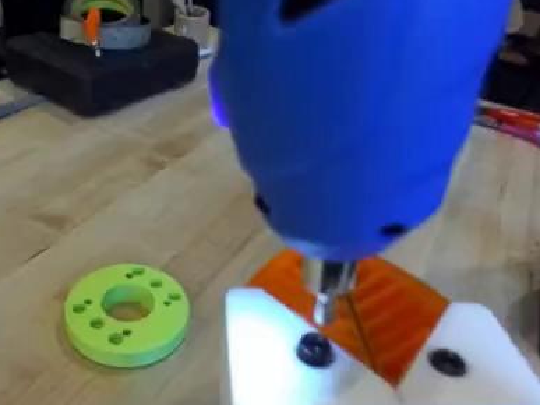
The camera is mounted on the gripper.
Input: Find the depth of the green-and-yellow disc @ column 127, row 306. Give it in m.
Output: 0.38 metres
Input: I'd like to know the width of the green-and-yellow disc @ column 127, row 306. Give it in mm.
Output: 86 millimetres
